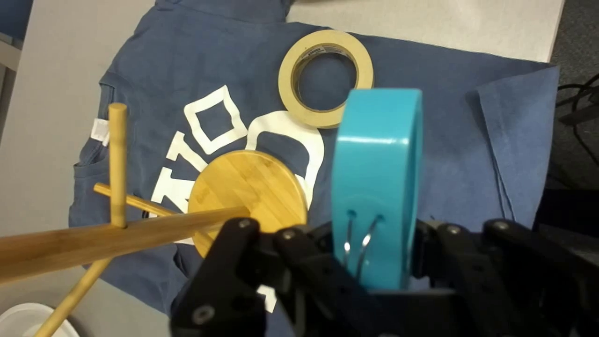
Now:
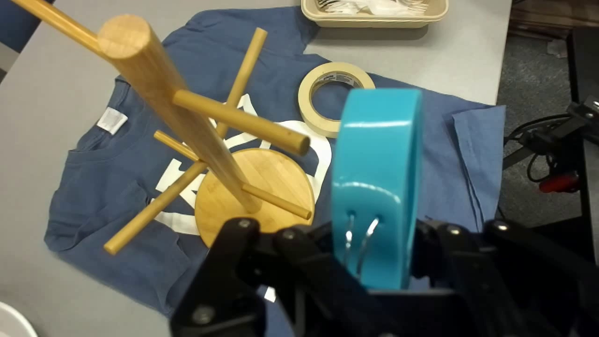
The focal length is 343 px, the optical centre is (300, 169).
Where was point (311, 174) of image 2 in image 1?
[302, 175]
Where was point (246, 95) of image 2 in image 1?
[224, 87]
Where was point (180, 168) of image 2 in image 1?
[172, 176]
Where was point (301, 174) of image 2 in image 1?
[289, 178]
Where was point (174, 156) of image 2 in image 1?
[163, 164]
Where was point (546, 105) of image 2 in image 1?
out of view
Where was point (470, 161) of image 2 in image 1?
[501, 148]
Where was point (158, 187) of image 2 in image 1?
[153, 198]
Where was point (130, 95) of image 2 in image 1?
[116, 98]
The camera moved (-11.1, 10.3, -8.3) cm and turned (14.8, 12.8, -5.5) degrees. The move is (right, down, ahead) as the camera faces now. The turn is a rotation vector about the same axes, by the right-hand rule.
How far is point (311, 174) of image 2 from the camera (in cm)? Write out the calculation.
In image 1: (302, 175)
Lens distortion: small
Without the rotation = (302, 175) rotated by (-14.8, -12.8, 5.5) degrees = (217, 264)
Shift in x = 217 - 311 = -94 px
Pixels from centre = 217 - 300 = -83 px
Depth = (focal length * move right - pixels from centre * move ahead) / shift = (343 * (-11.1) - (-83) * (-8.3)) / (-94) = (-3807.3 - 688.9) / (-94) = -4496.2 / (-94) = 47.8 cm
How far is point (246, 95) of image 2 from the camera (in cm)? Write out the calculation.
In image 1: (224, 87)
Lens distortion: small
Without the rotation = (224, 87) rotated by (-14.8, -12.8, 5.5) degrees = (146, 164)
Shift in x = 146 - 246 = -100 px
Pixels from centre = 146 - 300 = -154 px
Depth = (focal length * move right - pixels from centre * move ahead) / shift = (343 * (-11.1) - (-154) * (-8.3)) / (-100) = (-3807.3 - 1278.2) / (-100) = -5085.5 / (-100) = 50.9 cm
